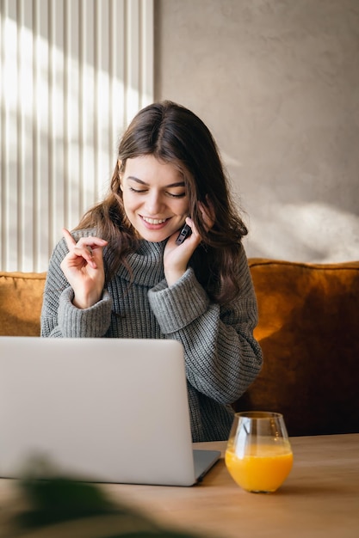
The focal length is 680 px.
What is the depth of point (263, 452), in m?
0.836
